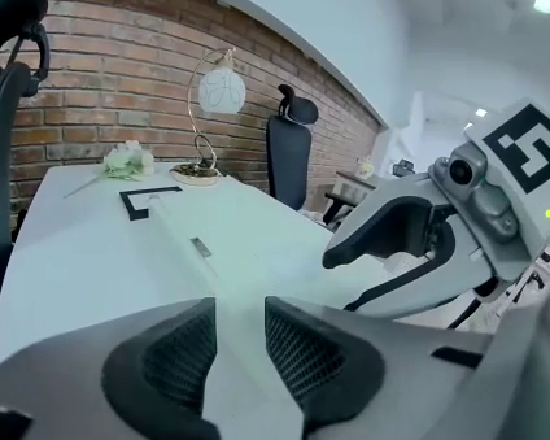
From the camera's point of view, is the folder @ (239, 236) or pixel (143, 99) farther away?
pixel (143, 99)

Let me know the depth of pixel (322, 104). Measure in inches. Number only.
50.4

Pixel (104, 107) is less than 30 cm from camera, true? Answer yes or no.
no

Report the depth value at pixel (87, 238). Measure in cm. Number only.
22.3

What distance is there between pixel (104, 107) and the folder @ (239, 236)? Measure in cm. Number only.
64.8

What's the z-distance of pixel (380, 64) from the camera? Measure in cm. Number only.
138.9

